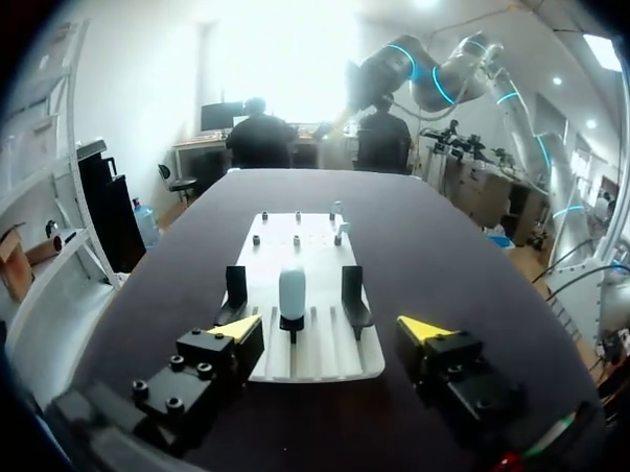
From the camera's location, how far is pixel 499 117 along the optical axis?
1.829m

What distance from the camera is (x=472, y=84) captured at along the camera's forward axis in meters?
0.256

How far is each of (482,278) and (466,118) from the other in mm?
2823

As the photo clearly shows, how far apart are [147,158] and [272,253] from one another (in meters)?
2.243

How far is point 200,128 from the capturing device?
2.432 metres

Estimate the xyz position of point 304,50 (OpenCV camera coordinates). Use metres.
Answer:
(-0.170, -2.243, 1.958)

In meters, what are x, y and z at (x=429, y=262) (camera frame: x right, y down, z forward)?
(0.173, 0.040, 0.298)

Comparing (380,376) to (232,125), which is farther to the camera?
(232,125)

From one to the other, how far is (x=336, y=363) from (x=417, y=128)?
2.992m

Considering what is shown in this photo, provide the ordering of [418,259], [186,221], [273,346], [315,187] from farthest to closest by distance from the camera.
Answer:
[315,187] > [186,221] > [418,259] > [273,346]

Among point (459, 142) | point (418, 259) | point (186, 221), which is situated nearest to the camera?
point (418, 259)

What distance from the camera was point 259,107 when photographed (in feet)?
5.061

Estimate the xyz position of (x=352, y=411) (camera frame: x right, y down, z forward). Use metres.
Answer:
(0.027, 0.137, 0.128)

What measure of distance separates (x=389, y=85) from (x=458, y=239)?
13.05 inches

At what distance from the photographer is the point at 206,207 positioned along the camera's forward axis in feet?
1.470

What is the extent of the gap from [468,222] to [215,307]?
529 mm

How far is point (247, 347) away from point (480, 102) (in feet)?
10.621

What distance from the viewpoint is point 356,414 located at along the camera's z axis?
0.414ft

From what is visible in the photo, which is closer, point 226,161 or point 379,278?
point 379,278

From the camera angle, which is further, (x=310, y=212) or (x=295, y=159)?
(x=295, y=159)

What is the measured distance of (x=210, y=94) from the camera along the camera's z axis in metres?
2.211

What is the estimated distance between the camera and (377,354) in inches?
6.65

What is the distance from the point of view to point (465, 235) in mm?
374
